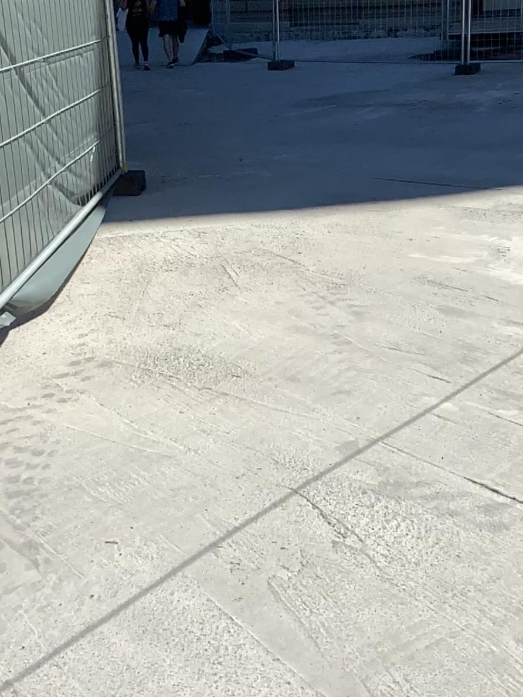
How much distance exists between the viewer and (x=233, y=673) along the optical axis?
6.63 ft

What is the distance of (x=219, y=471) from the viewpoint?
2798mm

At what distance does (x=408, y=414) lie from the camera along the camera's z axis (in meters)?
3.12

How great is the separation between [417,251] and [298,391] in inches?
70.8

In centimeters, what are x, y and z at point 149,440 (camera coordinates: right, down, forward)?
(-35, 29, 299)

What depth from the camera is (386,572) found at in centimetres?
231

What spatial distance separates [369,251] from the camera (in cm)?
485

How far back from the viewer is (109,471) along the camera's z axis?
2.81 m

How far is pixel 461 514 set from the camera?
2526mm

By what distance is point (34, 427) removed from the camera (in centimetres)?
310

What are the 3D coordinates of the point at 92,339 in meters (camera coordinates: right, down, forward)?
(-0.69, -0.04, 3.81)

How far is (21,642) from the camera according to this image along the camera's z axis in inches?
84.3

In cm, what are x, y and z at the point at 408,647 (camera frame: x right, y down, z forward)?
(32, 64, 207)
